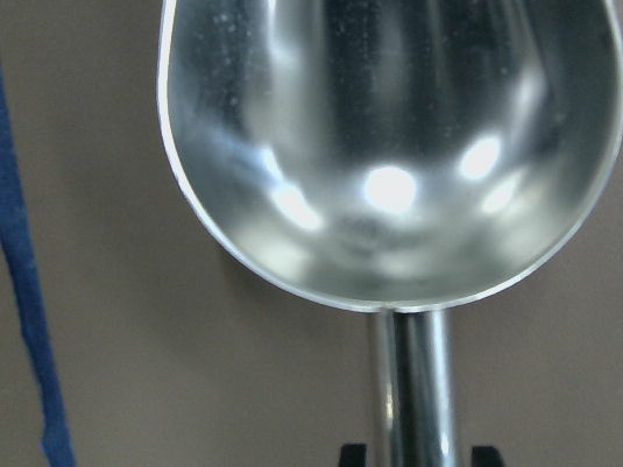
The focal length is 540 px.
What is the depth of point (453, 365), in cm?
16.5
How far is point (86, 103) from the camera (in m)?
0.154
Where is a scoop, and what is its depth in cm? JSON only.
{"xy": [391, 83], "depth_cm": 14.2}
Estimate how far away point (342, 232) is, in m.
0.130
